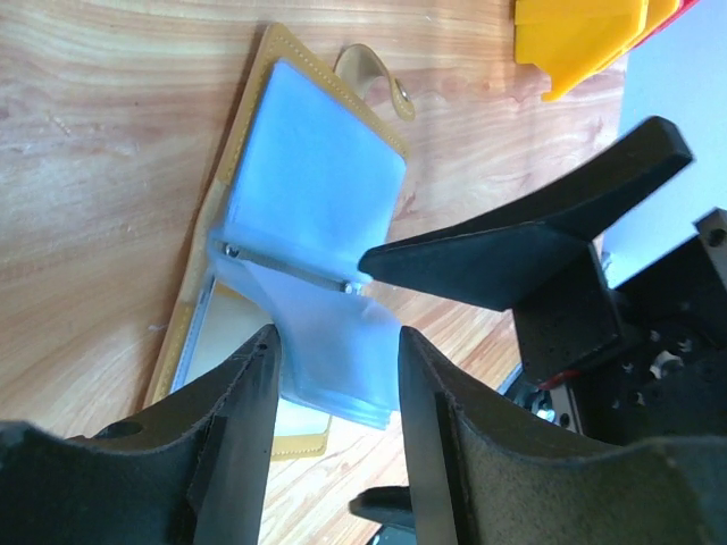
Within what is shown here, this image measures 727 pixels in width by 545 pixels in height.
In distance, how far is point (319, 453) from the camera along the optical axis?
0.242 m

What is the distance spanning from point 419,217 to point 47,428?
0.671 ft

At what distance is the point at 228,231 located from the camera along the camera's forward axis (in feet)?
0.539

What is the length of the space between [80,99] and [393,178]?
0.445 ft

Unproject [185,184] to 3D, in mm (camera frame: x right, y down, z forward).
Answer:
(-57, -28, 156)

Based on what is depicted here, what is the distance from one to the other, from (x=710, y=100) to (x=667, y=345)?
2.023 ft

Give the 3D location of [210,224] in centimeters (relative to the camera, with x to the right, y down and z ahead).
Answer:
(-5.2, -1.6, 16.6)

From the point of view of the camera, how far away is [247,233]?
0.170 m

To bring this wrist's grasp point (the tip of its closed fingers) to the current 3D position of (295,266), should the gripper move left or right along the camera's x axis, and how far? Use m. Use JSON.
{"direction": "left", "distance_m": 0.019}

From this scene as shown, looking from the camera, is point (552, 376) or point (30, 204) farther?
point (552, 376)

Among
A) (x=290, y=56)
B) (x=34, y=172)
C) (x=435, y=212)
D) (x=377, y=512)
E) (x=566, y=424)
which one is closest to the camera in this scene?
(x=34, y=172)

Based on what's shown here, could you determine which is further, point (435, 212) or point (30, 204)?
point (435, 212)

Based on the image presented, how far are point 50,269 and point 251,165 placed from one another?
0.070 metres

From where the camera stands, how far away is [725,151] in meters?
0.642

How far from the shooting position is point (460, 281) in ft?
0.699

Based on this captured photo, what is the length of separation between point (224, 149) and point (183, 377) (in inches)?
3.13

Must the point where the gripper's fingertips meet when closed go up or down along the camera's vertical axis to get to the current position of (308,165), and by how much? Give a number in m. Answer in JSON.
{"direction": "up", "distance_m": 0.059}

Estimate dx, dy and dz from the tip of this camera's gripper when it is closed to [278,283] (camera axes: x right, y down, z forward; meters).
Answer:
(-0.023, -0.015, 0.027)

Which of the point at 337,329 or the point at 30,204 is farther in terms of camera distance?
the point at 337,329

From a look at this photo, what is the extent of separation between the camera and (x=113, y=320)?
0.144 meters

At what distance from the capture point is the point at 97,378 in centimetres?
14.4

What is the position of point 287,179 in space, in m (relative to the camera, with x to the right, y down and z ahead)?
(-0.028, -0.034, 0.179)

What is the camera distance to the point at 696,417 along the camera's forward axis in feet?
0.478

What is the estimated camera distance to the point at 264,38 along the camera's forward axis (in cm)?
16.8

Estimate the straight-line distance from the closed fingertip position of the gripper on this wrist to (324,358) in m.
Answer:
0.019

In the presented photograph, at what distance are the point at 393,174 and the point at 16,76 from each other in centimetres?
15.0

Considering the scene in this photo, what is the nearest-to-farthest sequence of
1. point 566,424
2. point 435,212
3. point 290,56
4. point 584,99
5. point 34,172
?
1. point 34,172
2. point 290,56
3. point 566,424
4. point 435,212
5. point 584,99
